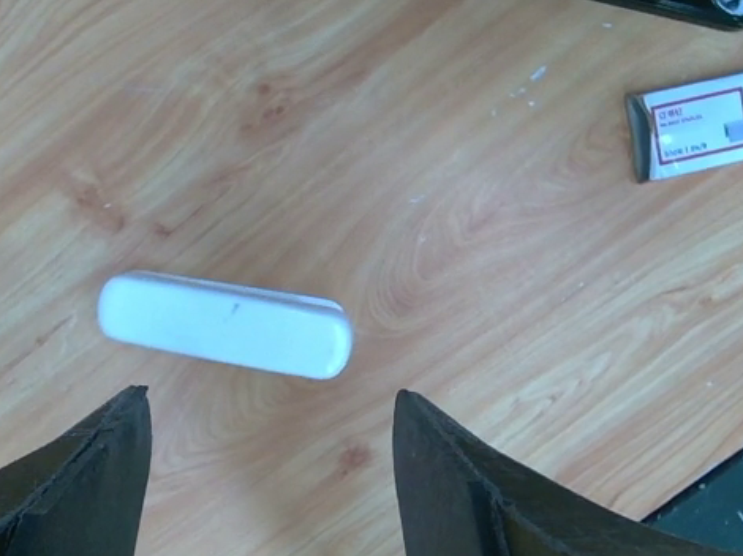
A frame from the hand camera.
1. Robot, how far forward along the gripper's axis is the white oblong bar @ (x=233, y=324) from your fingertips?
8.9 centimetres more.
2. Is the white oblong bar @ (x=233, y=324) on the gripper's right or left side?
Hmm, left.
